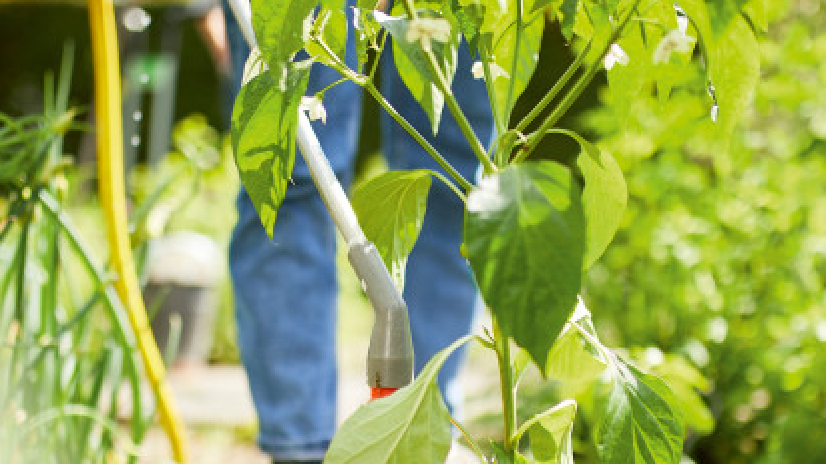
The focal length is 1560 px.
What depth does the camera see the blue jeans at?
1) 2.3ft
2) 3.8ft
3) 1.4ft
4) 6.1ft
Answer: 4)
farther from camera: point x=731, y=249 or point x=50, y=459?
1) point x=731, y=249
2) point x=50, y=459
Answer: 1)
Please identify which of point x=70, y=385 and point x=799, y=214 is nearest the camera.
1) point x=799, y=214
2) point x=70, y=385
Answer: 2)
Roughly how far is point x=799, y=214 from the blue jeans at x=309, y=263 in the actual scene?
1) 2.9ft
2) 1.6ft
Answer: 1)
